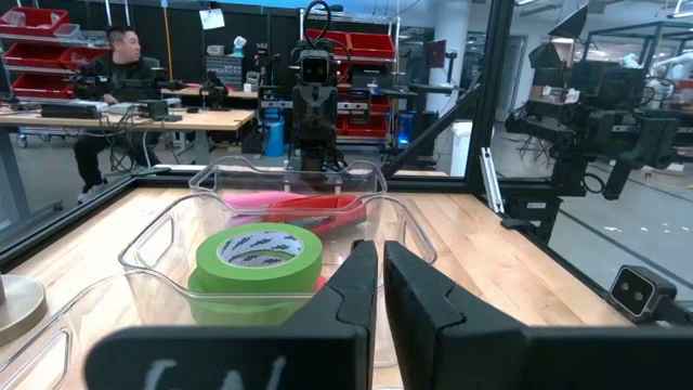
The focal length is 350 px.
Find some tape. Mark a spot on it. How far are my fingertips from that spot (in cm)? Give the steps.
Where the fingertips would meet: pixel (382, 260), depth ≈ 11.0 cm
Tape: pixel (261, 258), depth ≈ 34.0 cm
Forward = object depth − fingertip depth = 34.0 − 11.0 = 23.0 cm
Right of the fingertips ≈ -9.6 cm
Down from the fingertips ≈ 3.9 cm
Distance = √(forward² + right² + down²) = √(23.0² + (-9.6)² + 3.9²) = 25.2 cm
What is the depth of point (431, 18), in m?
3.78
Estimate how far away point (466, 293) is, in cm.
7.0
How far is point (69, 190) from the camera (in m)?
2.93
